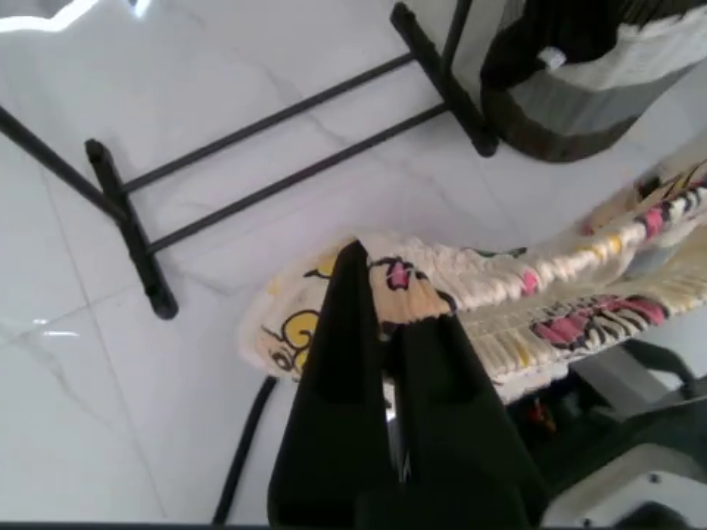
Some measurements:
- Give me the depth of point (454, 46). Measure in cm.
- 92.7 centimeters.
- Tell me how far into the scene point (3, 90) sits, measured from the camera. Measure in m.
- 0.986 meters.
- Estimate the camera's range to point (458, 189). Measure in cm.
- 98.0 centimeters.
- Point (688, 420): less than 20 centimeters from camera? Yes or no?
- No.
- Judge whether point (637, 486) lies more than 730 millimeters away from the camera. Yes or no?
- No.
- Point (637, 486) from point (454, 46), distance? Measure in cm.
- 82.0 centimeters.
